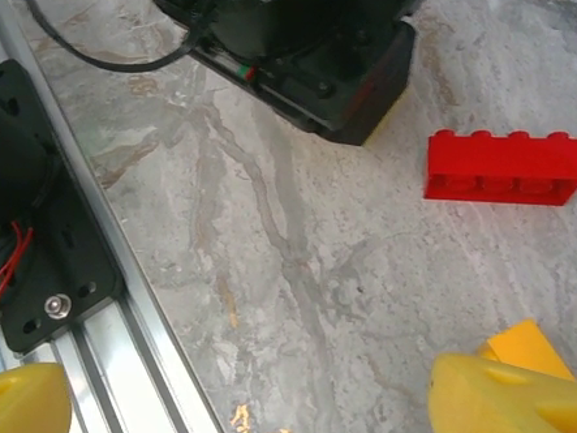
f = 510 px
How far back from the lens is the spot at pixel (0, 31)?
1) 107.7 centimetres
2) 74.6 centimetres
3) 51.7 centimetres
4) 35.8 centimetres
4)
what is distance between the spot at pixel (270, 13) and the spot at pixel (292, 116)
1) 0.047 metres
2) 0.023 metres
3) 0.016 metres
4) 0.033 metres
1)
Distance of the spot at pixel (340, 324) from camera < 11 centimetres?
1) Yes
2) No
2)
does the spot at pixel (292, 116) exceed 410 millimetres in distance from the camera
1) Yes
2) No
2)
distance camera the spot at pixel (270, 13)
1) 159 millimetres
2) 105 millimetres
1)
